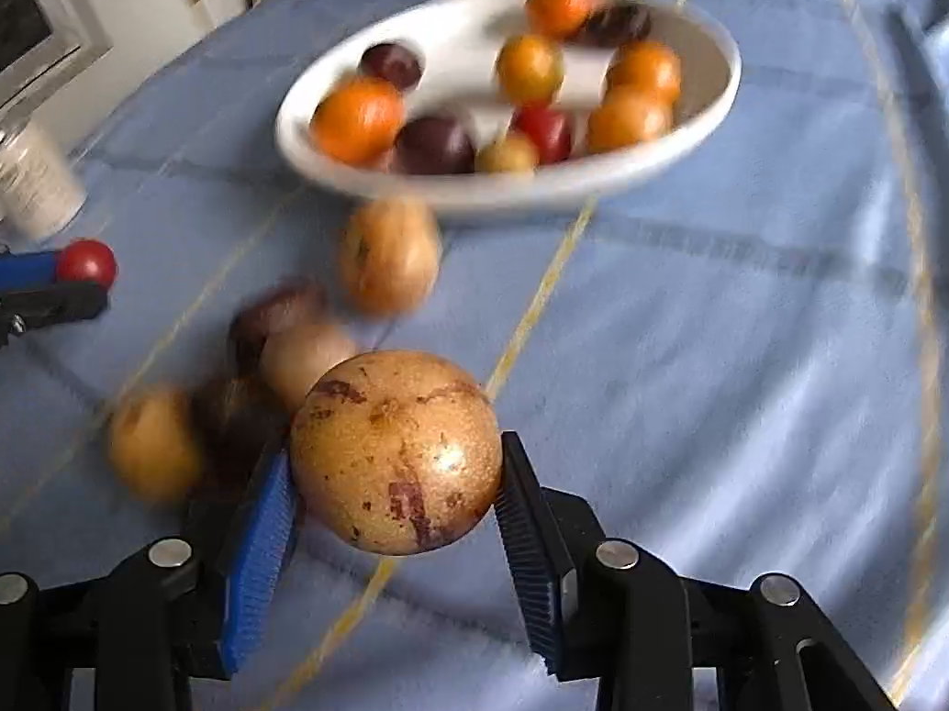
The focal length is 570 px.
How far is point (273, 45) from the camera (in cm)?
52.9
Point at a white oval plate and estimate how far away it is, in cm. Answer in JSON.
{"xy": [302, 130], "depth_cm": 29.6}
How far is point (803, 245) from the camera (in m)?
0.19
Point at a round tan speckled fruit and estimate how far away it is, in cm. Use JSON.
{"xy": [396, 454], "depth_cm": 10.0}
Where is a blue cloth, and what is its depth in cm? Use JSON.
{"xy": [808, 323], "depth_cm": 16.5}
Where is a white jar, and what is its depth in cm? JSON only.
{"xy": [30, 179], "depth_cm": 35.6}
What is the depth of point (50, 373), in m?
0.27
